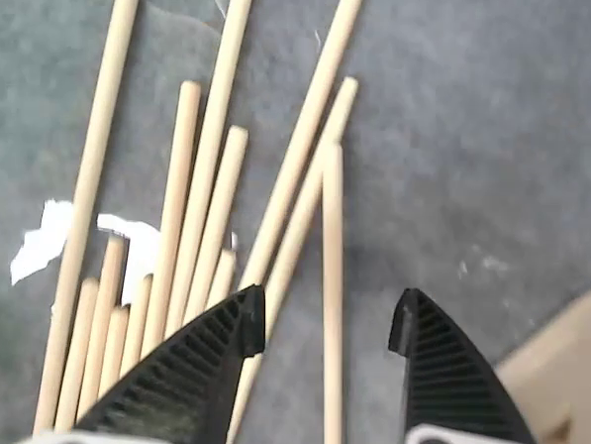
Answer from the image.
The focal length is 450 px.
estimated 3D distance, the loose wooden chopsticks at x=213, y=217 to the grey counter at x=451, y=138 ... 7.7cm
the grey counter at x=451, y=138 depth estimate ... 13.6cm
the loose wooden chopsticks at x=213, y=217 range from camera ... 14.0cm
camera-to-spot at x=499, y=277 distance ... 14.1cm
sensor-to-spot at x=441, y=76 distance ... 13.3cm
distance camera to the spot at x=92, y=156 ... 14.1cm
